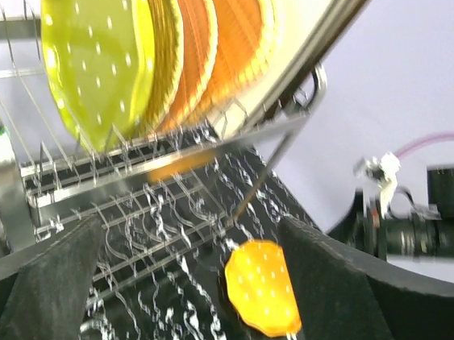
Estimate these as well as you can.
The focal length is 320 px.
### If this photo were printed as a transparency, would the lime-green dotted plate at x=97, y=42 appear on the left or right when viewed face-down?
Right

### With 12 o'clock as straight ahead, which is closer to the direction of the lime-green dotted plate at x=97, y=42 for a viewer at the camera looking where it looks: 3 o'clock or 9 o'clock?
9 o'clock

